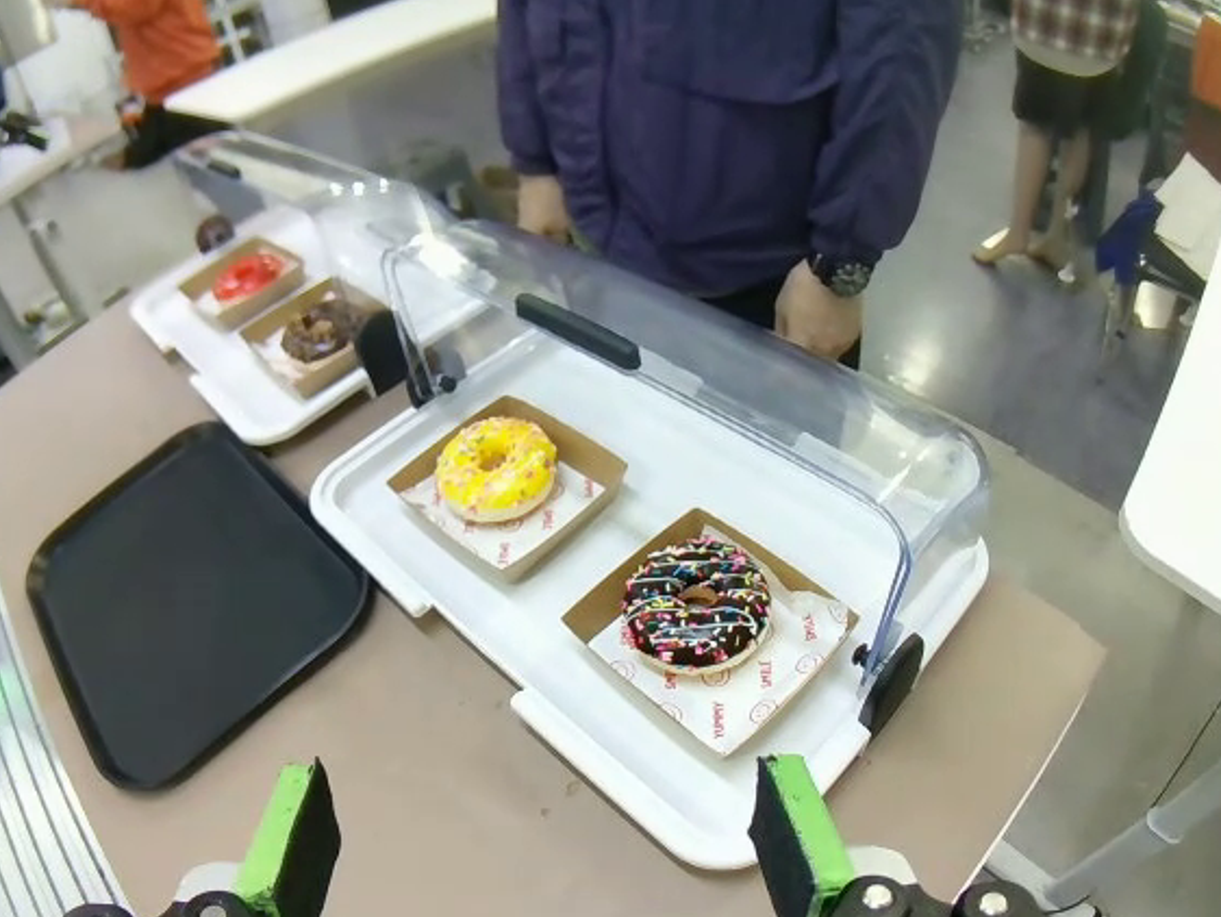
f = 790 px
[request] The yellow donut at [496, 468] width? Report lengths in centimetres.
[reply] Around 9.5 cm.
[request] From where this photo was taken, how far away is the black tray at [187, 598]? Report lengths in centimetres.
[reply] Around 58.8 cm.
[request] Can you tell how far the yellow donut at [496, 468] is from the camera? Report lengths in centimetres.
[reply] Around 59.1 cm.
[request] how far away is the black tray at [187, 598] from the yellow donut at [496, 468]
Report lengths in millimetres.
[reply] Around 281 mm.
